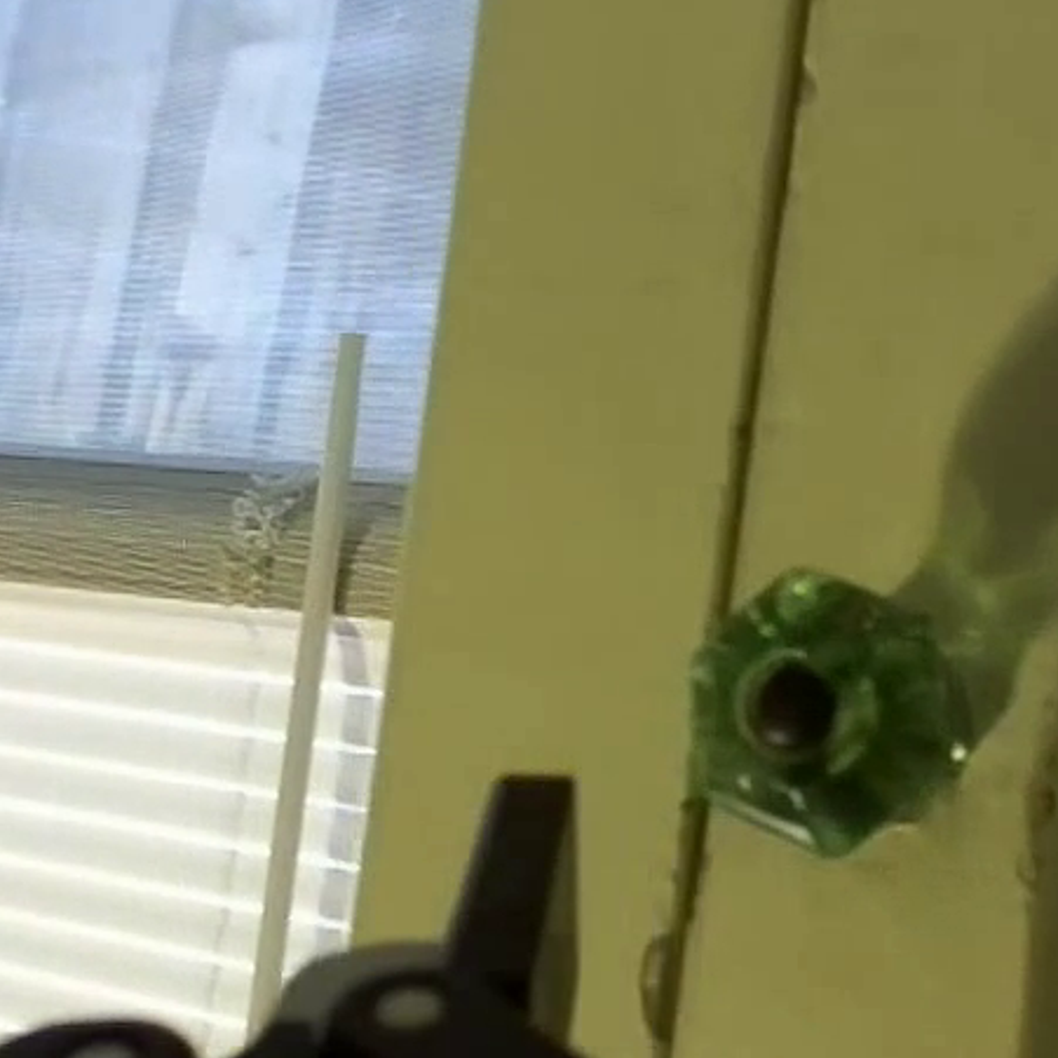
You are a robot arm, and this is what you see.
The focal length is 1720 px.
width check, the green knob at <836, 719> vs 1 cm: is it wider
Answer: yes
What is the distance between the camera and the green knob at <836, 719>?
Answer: 17.1 cm or so.
